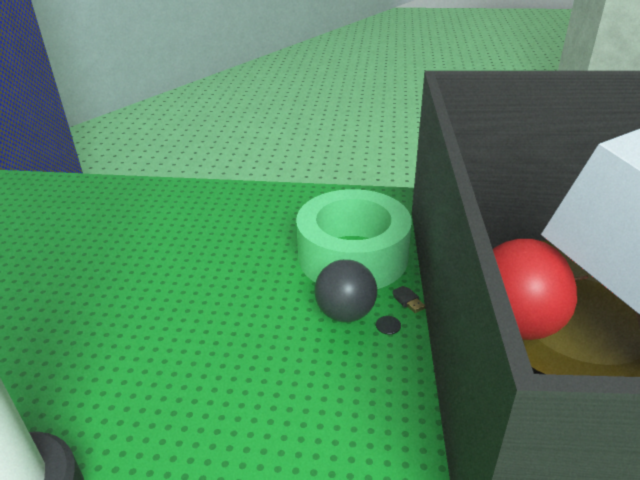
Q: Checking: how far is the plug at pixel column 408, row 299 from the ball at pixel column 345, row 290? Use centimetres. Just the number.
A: 7.9
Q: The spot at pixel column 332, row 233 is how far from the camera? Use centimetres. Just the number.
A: 61.3
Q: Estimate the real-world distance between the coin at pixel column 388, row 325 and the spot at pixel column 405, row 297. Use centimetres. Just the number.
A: 3.7
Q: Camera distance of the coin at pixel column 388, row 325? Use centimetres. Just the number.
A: 50.3
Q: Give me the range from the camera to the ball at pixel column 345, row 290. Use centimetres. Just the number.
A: 47.5
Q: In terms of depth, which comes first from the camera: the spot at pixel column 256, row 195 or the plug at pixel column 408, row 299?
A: plug at pixel column 408, row 299
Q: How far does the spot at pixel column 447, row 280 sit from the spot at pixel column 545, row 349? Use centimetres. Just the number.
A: 12.8
